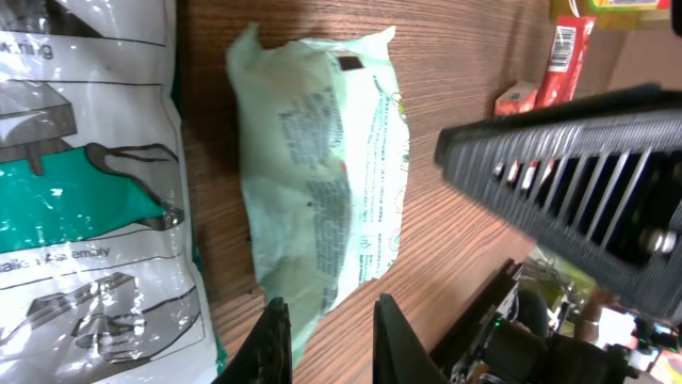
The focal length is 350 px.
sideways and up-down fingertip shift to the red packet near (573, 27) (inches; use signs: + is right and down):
[7, -3]
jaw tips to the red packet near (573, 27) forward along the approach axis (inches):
9
